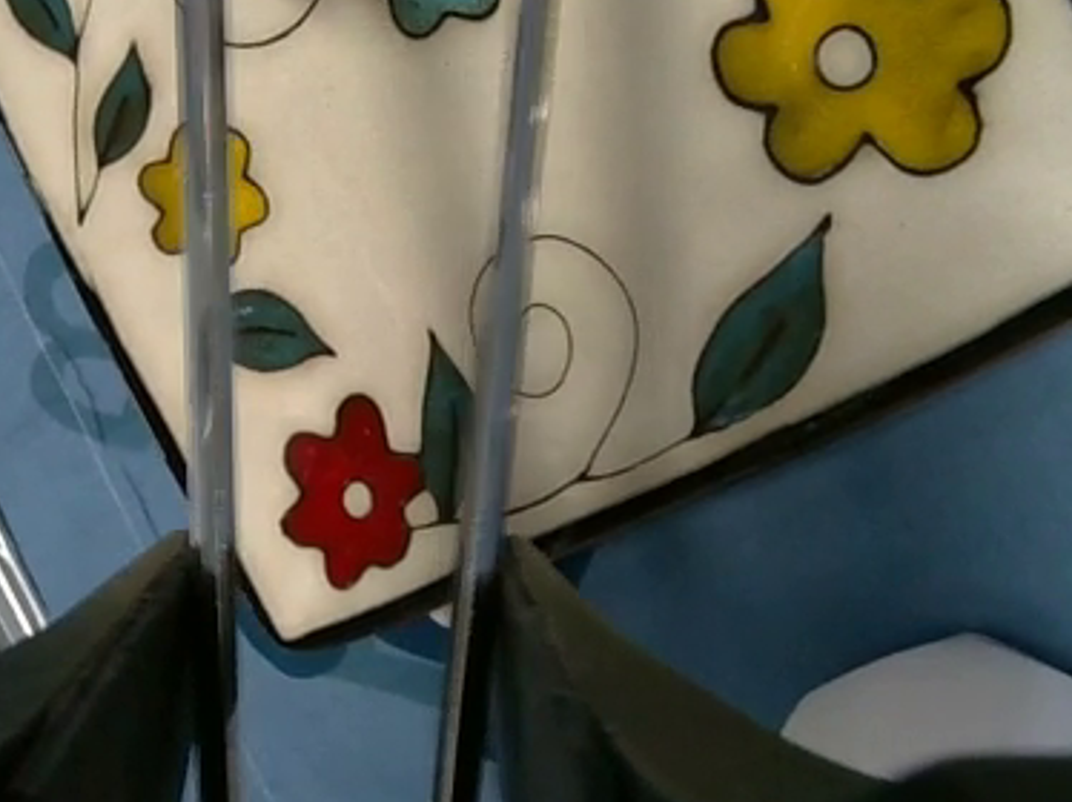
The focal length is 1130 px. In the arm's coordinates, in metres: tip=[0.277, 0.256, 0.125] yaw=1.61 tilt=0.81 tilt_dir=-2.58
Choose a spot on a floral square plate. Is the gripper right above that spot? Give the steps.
Floral square plate: at (864, 136)
Spot straight below the gripper: (582, 428)
Gap right in the picture: about 0.049 m
Gap up in the picture: about 0.058 m
Picture right, in the arm's axes = (cos(yaw), sin(yaw)) = (cos(1.61), sin(1.61)) = (-0.039, 0.999)
Picture up, in the arm's axes = (-sin(yaw), cos(yaw)) = (-0.999, -0.039)
Move = gap right * picture right + gap up * picture up = 0.049 * (-0.039, 0.999) + 0.058 * (-0.999, -0.039) = (-0.060, 0.047) m
Goal = tip + move = (0.277, 0.256) + (-0.060, 0.047) = (0.217, 0.303) m
Distance to move = sqrt((-0.060)^2 + 0.047^2) = 0.076 m
Lined up (within 0.02 m)? 0.076 >= 0.02, so no
